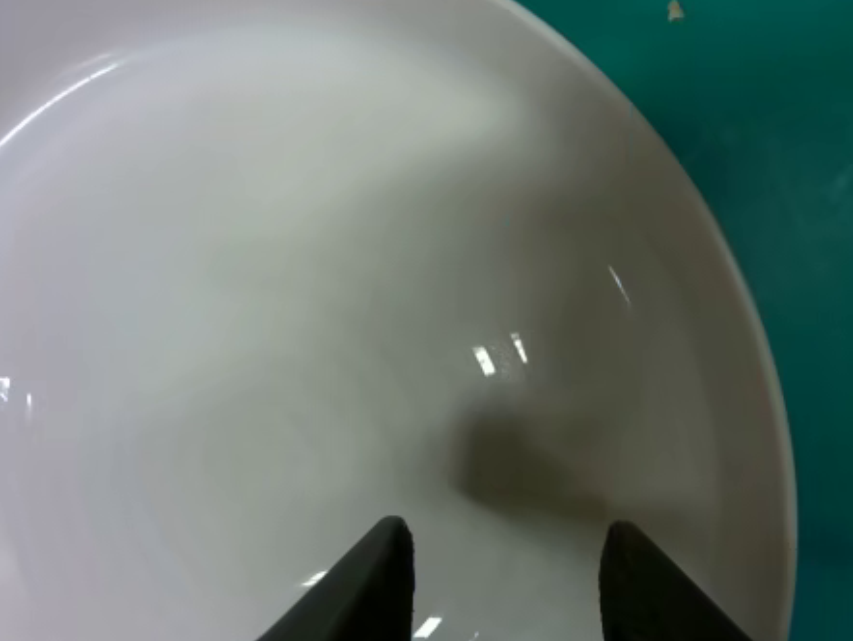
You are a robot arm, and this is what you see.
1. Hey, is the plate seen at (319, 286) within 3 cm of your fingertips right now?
Nope.
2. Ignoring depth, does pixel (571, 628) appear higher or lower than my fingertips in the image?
Lower.
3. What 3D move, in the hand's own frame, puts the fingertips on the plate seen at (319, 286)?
Left: 3.6 cm, up: 2.7 cm and forward: 4.1 cm.
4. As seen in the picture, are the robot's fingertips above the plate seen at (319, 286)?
Nope.
